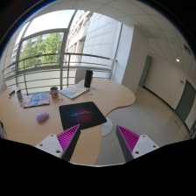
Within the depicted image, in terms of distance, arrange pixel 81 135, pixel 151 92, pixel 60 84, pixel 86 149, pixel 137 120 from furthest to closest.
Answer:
1. pixel 151 92
2. pixel 60 84
3. pixel 137 120
4. pixel 81 135
5. pixel 86 149

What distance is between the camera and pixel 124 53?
1.832 m

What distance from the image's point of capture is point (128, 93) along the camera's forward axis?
1.026m

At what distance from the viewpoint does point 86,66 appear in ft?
6.664

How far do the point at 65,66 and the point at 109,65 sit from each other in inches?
54.20

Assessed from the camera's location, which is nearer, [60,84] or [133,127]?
[133,127]

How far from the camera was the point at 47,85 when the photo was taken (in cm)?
173.7

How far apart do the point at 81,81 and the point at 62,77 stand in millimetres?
1078

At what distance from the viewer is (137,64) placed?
2050 millimetres

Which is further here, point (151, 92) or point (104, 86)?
point (151, 92)

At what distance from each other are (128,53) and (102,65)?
841 millimetres

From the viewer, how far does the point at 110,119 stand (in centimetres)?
160.1

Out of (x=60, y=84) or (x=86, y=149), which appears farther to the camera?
(x=60, y=84)

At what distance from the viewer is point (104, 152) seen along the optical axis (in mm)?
940

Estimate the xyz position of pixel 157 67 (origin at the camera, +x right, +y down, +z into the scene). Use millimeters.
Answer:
(3817, -1938, 3522)

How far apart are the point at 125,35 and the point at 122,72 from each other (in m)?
1.252

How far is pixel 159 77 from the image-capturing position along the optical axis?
11.368ft

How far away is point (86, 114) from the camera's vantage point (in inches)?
20.90

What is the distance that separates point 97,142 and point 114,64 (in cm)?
234.0

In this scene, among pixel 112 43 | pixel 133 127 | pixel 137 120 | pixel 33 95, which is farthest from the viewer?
pixel 112 43

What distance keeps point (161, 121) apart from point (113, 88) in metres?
2.186

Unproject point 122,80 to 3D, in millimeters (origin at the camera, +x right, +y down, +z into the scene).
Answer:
(685, -481, 2088)

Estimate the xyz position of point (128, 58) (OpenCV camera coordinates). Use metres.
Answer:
(0.816, -1.074, 1.765)
